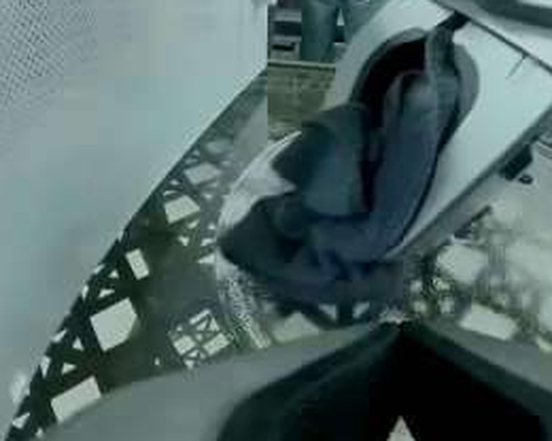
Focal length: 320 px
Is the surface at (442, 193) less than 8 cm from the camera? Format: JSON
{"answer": false}

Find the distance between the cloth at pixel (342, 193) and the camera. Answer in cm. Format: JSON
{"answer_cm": 12.3}

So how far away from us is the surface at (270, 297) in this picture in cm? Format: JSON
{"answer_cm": 15.6}

